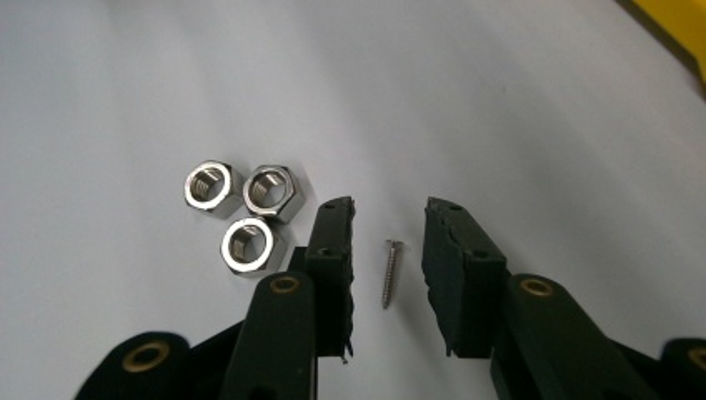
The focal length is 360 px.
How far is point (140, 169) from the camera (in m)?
0.168
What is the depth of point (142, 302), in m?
0.147
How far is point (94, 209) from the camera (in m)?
0.165
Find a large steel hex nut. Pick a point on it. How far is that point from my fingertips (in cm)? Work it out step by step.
Where the fingertips would meet: at (381, 221), depth ≈ 11.2 cm
Large steel hex nut: at (250, 262), depth ≈ 13.2 cm
Ahead = object depth − fingertip depth = 13.2 − 11.2 = 2.0 cm
Right of the fingertips ≈ -4.6 cm
Down from the fingertips ≈ 1.6 cm
Straight-line distance = √(ahead² + right² + down²) = √(2.0² + (-4.6)² + 1.6²) = 5.3 cm
